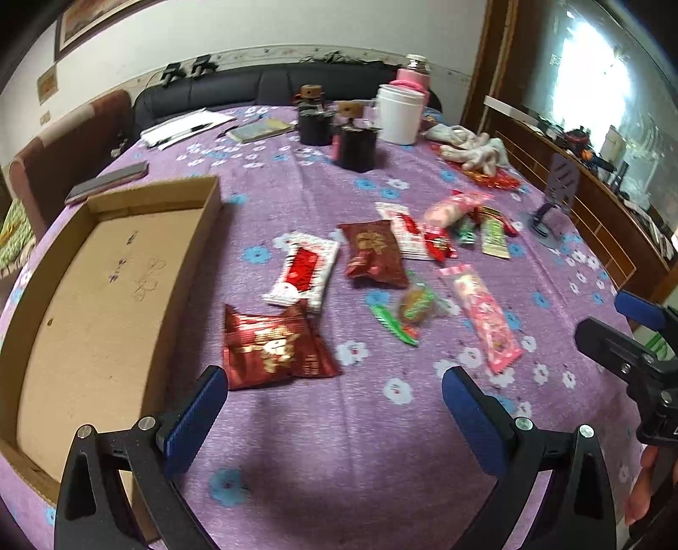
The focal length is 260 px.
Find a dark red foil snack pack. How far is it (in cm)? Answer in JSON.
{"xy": [265, 348], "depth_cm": 13.7}
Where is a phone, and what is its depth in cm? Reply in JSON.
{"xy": [132, 172], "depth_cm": 28.9}
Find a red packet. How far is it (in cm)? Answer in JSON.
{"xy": [502, 350], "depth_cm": 15.9}
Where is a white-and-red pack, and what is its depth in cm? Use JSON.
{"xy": [408, 233], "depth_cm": 22.4}
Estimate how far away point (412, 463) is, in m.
0.121
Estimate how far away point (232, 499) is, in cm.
9.7
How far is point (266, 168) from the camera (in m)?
0.298
